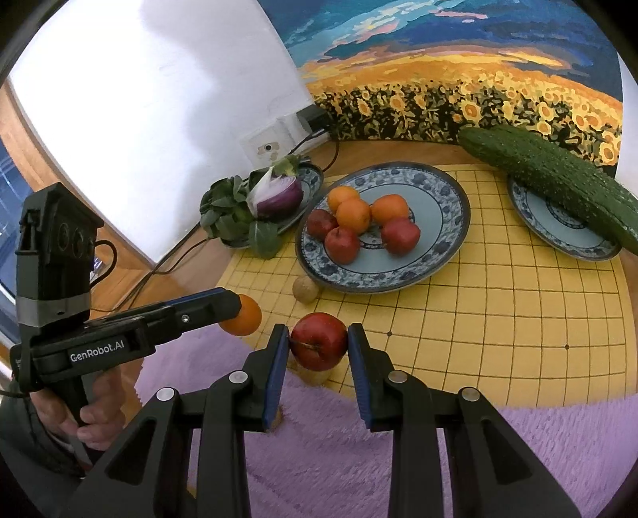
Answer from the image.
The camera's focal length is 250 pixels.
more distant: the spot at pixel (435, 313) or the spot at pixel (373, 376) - The spot at pixel (435, 313)
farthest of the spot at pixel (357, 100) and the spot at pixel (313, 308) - The spot at pixel (357, 100)
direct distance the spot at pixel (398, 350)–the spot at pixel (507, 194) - 193 millimeters
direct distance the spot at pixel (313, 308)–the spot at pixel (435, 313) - 105 millimeters
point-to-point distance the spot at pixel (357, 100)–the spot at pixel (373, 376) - 391 millimeters
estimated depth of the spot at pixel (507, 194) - 189 millimeters
